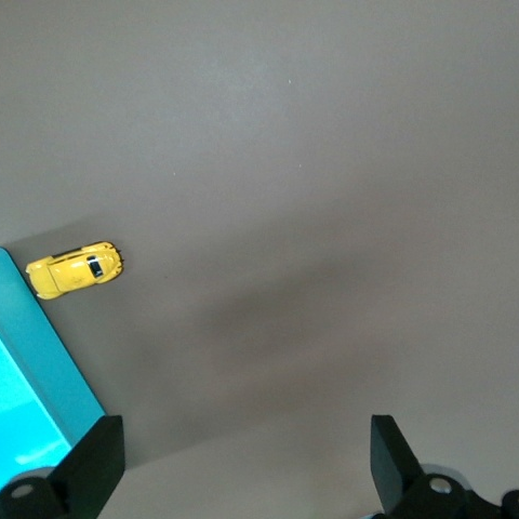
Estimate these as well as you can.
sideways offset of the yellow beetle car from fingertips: left: 8.5 inches
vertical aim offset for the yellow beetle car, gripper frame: up: 1.1 inches
